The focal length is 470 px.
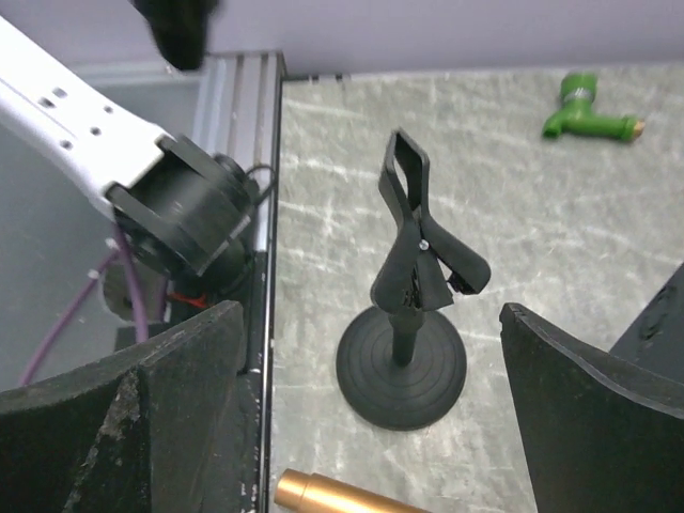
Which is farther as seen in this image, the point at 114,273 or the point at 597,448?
the point at 114,273

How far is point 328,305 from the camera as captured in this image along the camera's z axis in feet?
1.396

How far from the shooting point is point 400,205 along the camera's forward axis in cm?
18.9

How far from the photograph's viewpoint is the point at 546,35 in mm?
549

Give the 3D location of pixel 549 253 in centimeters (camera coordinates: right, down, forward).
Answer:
(20.1, -0.3, 43.1)

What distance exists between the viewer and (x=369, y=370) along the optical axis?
1.235 feet

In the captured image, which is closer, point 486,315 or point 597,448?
point 597,448

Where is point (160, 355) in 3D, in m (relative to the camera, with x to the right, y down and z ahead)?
(-0.038, 0.021, 0.103)

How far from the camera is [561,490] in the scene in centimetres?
9.3

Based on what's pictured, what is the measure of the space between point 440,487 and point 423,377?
83 mm

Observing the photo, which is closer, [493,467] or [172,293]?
[493,467]

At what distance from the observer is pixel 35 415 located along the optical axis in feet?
0.222

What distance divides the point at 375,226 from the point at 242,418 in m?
0.212

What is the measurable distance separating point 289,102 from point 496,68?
26.3cm

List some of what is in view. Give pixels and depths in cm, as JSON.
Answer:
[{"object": "table", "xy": [568, 235], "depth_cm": 43.9}]

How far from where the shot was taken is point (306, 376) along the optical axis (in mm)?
397

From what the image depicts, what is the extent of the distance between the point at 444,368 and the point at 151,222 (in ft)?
0.794

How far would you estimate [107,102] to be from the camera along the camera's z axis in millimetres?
317
